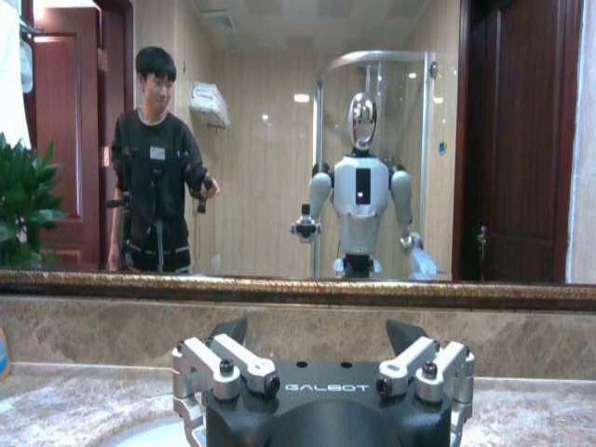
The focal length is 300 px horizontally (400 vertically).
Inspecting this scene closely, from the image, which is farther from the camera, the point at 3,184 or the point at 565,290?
the point at 3,184

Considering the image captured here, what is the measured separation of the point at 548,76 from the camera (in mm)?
1260

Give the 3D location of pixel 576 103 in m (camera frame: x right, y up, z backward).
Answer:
(1.015, 0.348, -1.088)

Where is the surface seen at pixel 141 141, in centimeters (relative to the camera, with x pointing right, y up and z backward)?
(-80.0, 33.4, -149.5)

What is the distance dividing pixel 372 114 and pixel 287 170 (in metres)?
1.290

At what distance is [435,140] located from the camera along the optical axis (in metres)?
2.035

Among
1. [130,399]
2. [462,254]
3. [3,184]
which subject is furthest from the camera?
[462,254]

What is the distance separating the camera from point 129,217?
1.481 metres

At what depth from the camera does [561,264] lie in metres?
1.162

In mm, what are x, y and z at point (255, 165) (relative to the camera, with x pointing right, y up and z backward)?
(-396, 424, -2629)

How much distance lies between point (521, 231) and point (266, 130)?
195.5 centimetres

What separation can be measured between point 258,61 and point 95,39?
122.8 centimetres

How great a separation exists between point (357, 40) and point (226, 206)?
5.157 feet

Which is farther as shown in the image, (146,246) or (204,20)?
(204,20)

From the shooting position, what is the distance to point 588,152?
3.395 ft

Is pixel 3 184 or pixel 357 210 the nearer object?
pixel 3 184

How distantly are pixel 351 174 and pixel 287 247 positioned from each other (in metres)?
1.213

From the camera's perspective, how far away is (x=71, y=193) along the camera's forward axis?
1791 mm

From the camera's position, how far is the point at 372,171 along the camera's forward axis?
1.448 m

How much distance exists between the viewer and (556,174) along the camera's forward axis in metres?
1.199

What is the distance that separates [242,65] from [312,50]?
0.629 meters

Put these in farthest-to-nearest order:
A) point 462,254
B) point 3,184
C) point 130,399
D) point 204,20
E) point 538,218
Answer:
1. point 204,20
2. point 462,254
3. point 538,218
4. point 3,184
5. point 130,399

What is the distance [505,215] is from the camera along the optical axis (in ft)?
4.928
